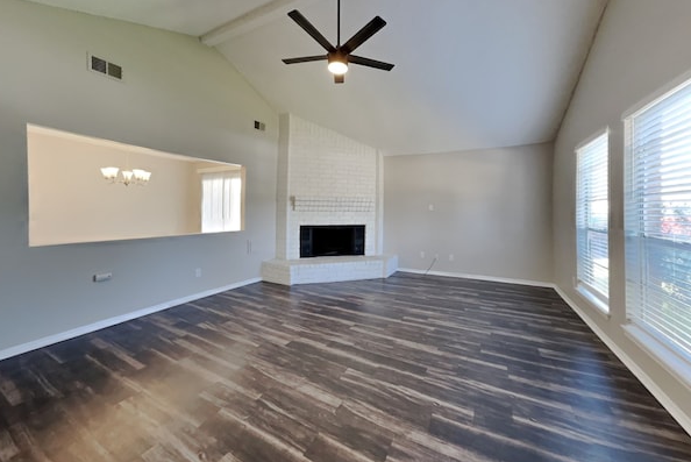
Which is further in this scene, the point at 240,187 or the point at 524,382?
the point at 240,187

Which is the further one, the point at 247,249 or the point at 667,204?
the point at 247,249

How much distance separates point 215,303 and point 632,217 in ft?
15.0

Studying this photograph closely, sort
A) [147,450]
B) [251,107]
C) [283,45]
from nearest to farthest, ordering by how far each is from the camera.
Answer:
[147,450]
[283,45]
[251,107]

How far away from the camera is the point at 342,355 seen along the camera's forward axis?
2408mm

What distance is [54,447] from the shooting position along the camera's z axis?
152 centimetres

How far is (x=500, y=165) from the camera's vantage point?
15.9 feet

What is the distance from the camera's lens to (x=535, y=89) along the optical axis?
3342mm

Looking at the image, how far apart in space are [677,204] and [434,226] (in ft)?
12.6

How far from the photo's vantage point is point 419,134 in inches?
190

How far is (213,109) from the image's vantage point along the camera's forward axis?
3985 millimetres

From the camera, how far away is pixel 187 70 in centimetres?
364

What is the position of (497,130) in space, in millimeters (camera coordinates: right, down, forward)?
(2478, -1627, 4316)

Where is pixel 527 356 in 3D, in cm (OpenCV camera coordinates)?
(159, 109, 233)

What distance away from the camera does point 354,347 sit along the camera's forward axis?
8.35 feet

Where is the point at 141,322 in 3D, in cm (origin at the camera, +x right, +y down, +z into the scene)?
(-227, 102, 316)

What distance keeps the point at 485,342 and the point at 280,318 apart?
2.22 m

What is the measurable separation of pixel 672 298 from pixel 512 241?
3.19 meters

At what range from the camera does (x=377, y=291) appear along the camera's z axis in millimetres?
4351

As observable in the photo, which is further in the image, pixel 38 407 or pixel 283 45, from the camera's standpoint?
pixel 283 45

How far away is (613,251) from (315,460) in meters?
2.97

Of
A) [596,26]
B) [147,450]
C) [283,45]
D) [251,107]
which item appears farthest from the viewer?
[251,107]

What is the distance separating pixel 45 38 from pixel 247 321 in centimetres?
322
